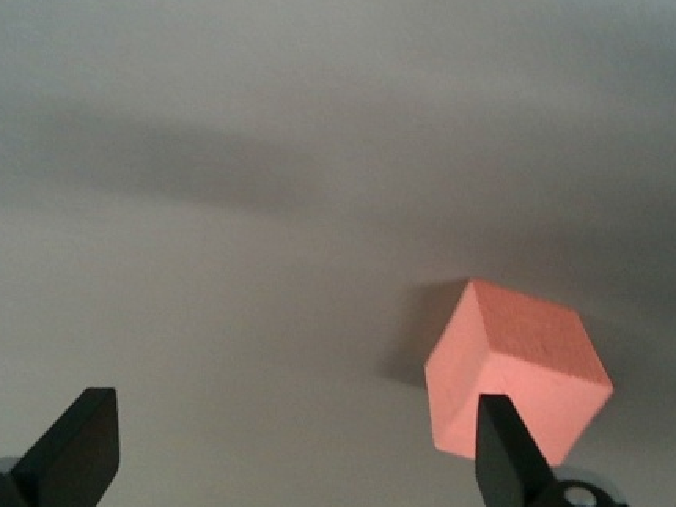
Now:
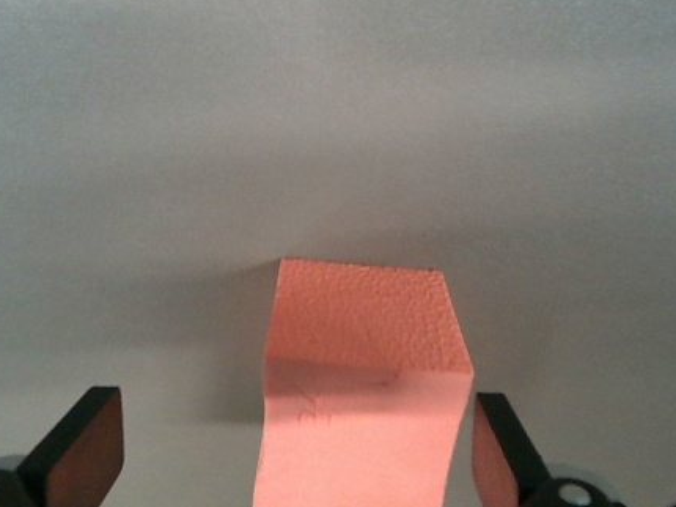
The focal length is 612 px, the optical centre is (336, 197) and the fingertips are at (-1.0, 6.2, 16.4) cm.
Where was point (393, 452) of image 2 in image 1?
[548, 426]
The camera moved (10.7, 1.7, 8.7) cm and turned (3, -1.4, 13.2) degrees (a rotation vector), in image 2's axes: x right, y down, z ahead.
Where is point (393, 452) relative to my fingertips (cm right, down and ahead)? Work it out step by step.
Match in image 1: (548, 426)
Lens distortion: small
Without the rotation = (548, 426) rotated by (-3, 1.4, -13.2) degrees = (621, 407)
Shift in x = 621 - 393 = 228 px
Pixels from centre = 621 - 336 = 285 px
Depth = (focal length * move right - pixels from centre * move ahead) / shift = (612 * 10.7 - 285 * 8.7) / 228 = (6548.4 - 2479.5) / 228 = 4068.9 / 228 = 17.8 cm
Right of the camera = (x - centre x) * depth / focal length = (393 - 336) * 17.8 / 612 = 1.7 cm
Down from the camera = (y - centre y) * depth / focal length = (452 - 197) * 17.8 / 612 = 7.4 cm
Offset = (right, down, depth) - fingertips = (1.7, 7.4, 17.8) - (-1.0, 6.2, 16.4) = (2.7, 1.2, 1.4) cm
Between the fingers? maybe
